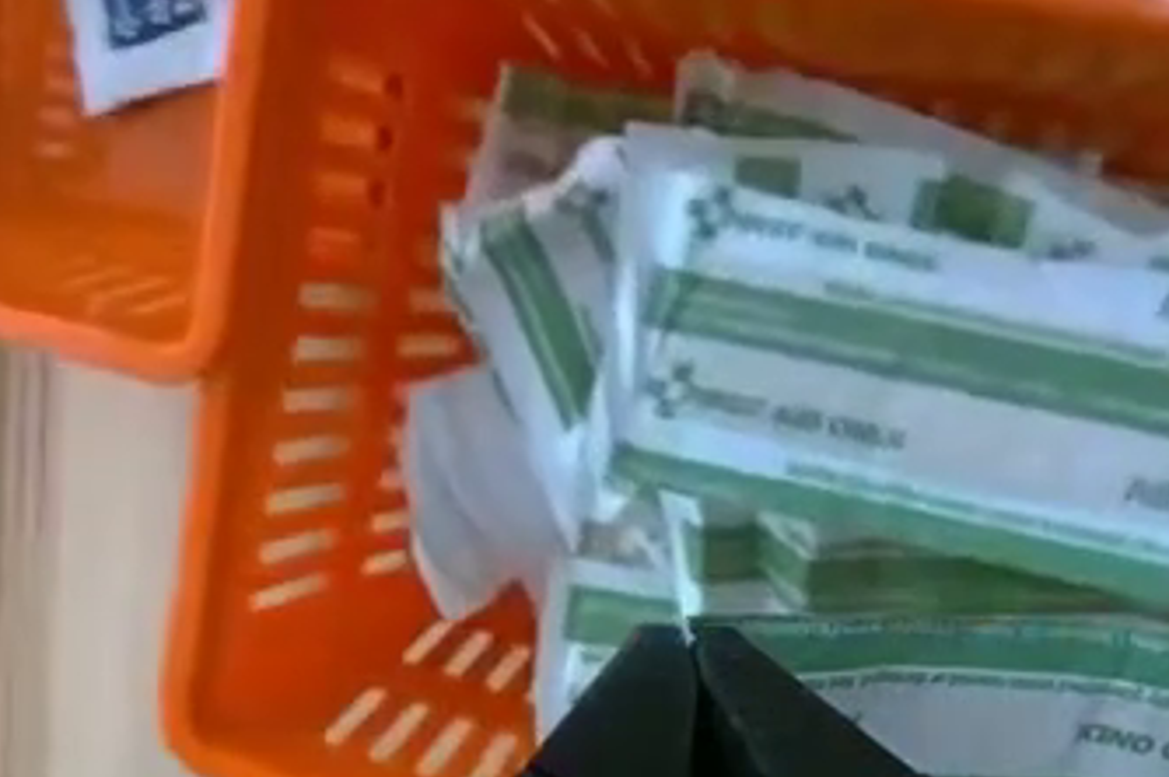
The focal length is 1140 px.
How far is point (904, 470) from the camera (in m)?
0.12
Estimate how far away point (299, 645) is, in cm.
16.2
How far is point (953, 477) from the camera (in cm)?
12.2
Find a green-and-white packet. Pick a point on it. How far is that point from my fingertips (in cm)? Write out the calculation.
Where the fingertips would meet: at (692, 701), depth ≈ 11.0 cm
Green-and-white packet: at (1142, 435), depth ≈ 11.8 cm
Ahead = object depth - fingertip depth = 11.8 - 11.0 = 0.8 cm
Right of the fingertips ≈ 4.8 cm
Down from the fingertips ≈ -2.6 cm
Distance = sqrt(ahead^2 + right^2 + down^2) = sqrt(0.8^2 + 4.8^2 + (-2.6)^2) = 5.5 cm
